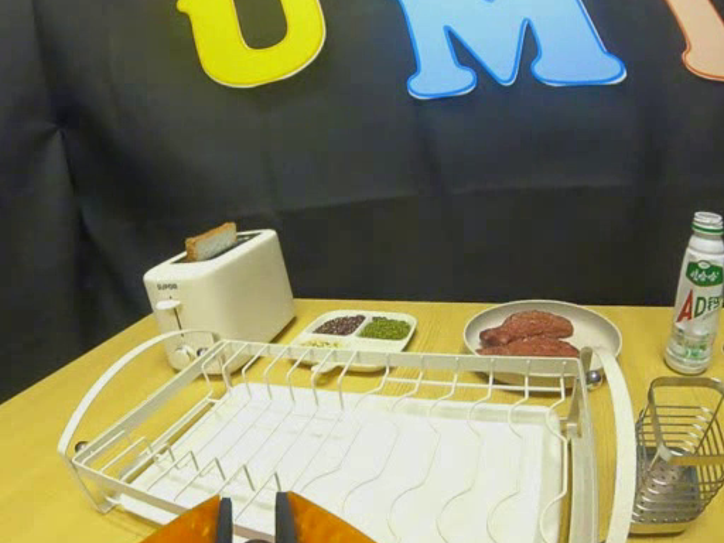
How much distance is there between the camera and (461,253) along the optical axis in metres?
0.790

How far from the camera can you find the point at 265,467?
37.9 cm

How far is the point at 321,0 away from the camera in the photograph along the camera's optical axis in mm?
717

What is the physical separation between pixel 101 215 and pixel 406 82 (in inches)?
31.14

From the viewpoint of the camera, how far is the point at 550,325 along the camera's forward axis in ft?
1.958

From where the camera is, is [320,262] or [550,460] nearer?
[550,460]

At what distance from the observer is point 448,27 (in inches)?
26.61

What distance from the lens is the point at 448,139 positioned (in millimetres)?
741

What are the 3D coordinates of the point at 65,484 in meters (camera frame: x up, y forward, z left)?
(-0.252, 0.357, 0.295)

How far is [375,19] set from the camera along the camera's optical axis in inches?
27.82

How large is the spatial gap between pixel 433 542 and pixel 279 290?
51.1cm

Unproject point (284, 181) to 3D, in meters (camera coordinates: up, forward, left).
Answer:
(0.195, 0.850, 0.138)

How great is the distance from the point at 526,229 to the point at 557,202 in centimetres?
7.6

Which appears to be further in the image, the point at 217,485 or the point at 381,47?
the point at 381,47

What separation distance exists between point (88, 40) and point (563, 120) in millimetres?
1046

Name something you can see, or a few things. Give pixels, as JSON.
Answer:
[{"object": "white wire dish rack", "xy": [379, 454]}, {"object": "small wire basket", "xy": [686, 451]}]

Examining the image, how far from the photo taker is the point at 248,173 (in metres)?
0.864

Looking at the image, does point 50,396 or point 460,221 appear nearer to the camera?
point 50,396
